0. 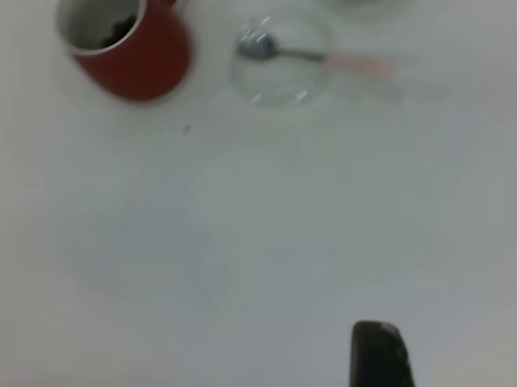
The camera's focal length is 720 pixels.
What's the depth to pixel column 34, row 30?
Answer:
about 66.4 cm
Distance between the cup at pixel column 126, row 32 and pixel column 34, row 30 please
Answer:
about 12.8 cm
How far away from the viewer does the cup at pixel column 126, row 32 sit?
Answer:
about 58.5 cm
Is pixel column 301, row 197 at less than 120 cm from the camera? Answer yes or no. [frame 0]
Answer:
yes
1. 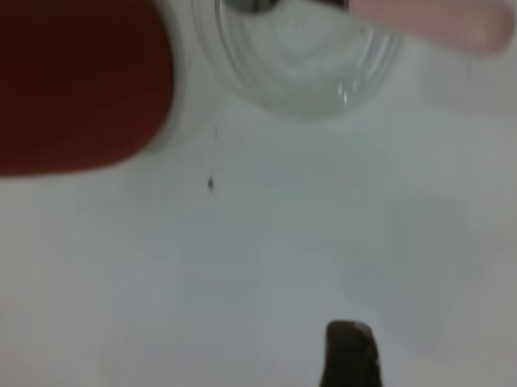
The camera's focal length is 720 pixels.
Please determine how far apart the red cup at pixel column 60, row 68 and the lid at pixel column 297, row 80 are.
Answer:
about 9.0 cm
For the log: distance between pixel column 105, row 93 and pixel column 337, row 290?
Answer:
about 12.0 cm
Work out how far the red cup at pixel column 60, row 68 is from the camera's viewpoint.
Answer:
about 27.4 cm
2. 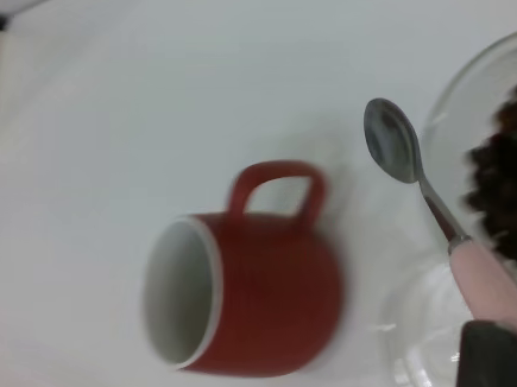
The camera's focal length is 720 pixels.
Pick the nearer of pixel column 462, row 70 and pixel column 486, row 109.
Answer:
pixel column 486, row 109
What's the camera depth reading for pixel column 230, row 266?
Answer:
about 35.4 cm
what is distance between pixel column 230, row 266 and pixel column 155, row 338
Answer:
about 7.1 cm
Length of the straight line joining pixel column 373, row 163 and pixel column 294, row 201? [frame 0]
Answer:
about 6.5 cm
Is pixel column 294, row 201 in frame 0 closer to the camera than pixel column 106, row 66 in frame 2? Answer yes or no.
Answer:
yes
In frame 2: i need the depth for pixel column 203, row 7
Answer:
about 55.4 cm
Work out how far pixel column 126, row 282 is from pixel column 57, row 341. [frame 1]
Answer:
about 10.6 cm
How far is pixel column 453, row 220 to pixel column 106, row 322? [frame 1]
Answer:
about 24.0 cm
